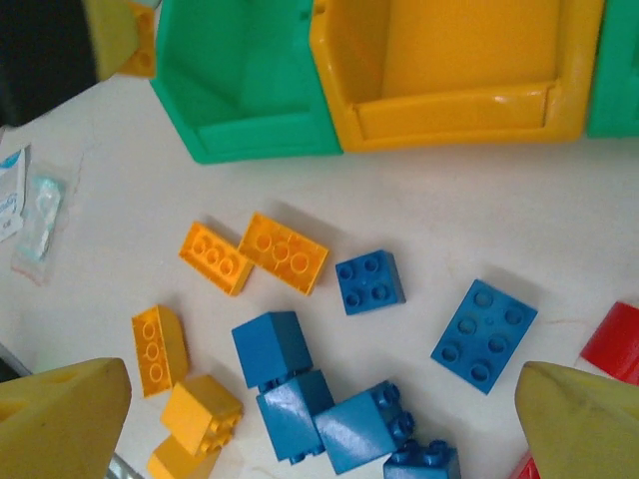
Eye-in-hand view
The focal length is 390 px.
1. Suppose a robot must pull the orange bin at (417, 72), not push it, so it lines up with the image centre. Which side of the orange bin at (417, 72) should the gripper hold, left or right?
left
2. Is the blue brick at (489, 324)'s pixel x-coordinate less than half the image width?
no
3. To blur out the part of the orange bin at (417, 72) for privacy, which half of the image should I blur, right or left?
right
